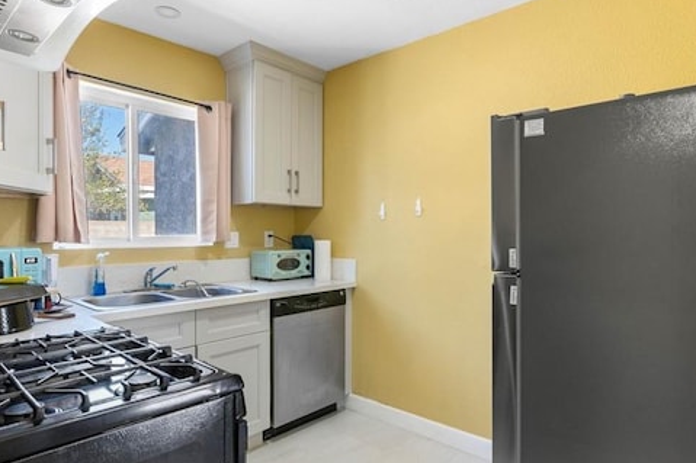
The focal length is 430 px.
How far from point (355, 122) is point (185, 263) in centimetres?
147

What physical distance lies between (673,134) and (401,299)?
1.92 metres

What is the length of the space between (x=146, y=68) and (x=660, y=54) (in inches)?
106

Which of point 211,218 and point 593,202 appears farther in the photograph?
point 211,218

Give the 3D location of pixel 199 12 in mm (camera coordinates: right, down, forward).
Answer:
(-787, -1164, 2397)

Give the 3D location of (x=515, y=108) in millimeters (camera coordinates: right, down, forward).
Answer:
(883, -647, 2304)

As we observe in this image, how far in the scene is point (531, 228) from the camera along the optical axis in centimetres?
123

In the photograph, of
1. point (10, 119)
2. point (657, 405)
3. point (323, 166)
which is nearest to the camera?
point (657, 405)

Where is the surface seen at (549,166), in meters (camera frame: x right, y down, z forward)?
(0.56, -0.18, 1.20)

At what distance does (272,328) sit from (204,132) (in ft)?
4.41

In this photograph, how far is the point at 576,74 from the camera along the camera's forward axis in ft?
6.94

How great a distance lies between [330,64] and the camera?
123 inches

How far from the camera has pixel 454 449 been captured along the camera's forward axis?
2423 mm

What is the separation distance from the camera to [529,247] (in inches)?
48.7

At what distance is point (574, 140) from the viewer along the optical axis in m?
1.16

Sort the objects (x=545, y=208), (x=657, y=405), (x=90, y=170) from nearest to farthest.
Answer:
(x=657, y=405) < (x=545, y=208) < (x=90, y=170)

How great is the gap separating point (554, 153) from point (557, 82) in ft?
3.94

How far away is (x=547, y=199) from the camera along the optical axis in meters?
1.20

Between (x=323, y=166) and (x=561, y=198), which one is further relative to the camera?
(x=323, y=166)

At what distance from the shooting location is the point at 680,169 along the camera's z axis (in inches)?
39.3

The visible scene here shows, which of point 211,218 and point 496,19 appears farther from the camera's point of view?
point 211,218

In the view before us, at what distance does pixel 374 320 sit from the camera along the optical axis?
290 centimetres

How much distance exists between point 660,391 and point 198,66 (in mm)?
2960
